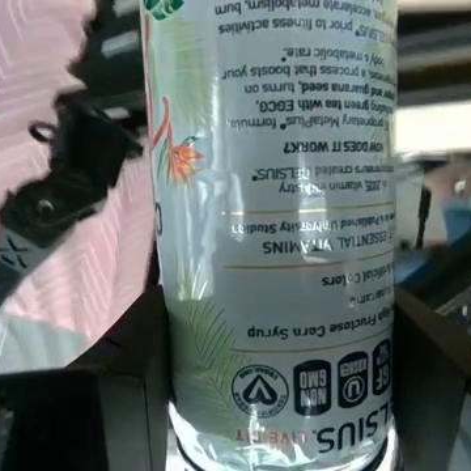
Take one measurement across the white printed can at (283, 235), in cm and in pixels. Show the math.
Real size ≈ 5.0 cm
Edges: (157, 235), (393, 235)
Apparent size = 393 - 157 = 236 px
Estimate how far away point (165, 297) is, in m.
0.094
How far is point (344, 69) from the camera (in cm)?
7.9
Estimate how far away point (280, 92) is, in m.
0.077
